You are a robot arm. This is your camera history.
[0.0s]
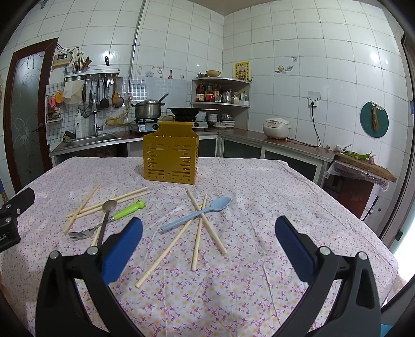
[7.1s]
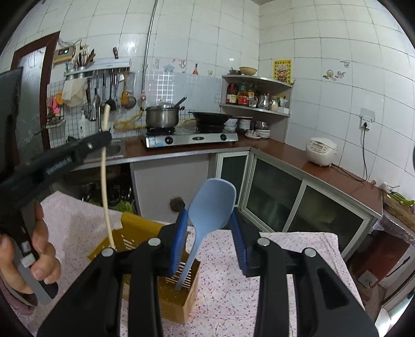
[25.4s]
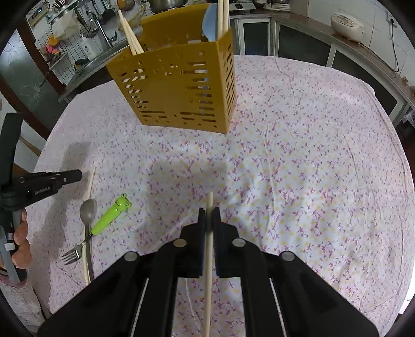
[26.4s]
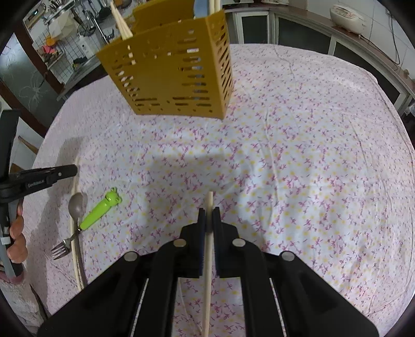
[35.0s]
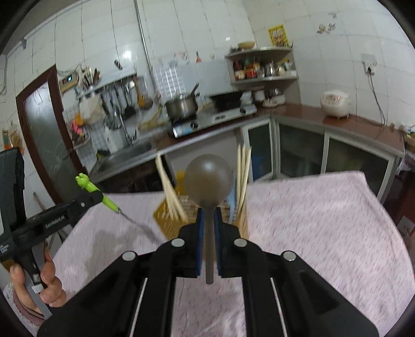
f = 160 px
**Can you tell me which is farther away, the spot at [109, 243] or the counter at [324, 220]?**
The spot at [109, 243]

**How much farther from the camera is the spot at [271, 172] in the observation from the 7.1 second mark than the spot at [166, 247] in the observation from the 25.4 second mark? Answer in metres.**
1.09 m

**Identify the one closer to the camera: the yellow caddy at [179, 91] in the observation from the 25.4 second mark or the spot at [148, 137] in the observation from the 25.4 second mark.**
The yellow caddy at [179, 91] in the observation from the 25.4 second mark

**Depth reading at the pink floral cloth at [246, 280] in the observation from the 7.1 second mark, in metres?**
Approx. 0.27 m

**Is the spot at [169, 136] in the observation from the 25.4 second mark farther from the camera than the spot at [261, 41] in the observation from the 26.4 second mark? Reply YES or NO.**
NO

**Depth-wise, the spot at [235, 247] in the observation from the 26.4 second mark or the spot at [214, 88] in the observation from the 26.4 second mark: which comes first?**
The spot at [235, 247] in the observation from the 26.4 second mark

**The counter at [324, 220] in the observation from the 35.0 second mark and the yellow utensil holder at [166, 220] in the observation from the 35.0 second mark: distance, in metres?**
Approx. 0.34 m

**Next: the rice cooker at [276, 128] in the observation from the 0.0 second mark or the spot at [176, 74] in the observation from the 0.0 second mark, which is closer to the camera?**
The rice cooker at [276, 128] in the observation from the 0.0 second mark

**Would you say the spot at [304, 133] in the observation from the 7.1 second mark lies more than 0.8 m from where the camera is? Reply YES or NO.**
YES

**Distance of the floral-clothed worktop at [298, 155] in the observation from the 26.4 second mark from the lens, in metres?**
Approx. 0.16 m

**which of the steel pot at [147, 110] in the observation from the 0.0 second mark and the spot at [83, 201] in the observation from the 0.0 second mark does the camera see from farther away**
The steel pot at [147, 110] in the observation from the 0.0 second mark

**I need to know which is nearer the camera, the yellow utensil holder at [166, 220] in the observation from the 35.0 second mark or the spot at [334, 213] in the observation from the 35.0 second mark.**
The yellow utensil holder at [166, 220] in the observation from the 35.0 second mark

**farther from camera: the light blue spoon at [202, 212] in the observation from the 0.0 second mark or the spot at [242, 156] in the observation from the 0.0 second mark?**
The spot at [242, 156] in the observation from the 0.0 second mark

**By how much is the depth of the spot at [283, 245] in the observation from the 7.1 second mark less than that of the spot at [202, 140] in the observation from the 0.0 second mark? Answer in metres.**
1.15 m

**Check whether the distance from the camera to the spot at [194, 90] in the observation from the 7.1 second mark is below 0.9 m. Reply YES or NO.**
NO

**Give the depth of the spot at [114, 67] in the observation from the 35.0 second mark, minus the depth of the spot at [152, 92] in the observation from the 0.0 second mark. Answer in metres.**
-0.51 m

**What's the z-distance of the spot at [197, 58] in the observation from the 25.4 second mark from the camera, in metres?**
Approx. 0.12 m

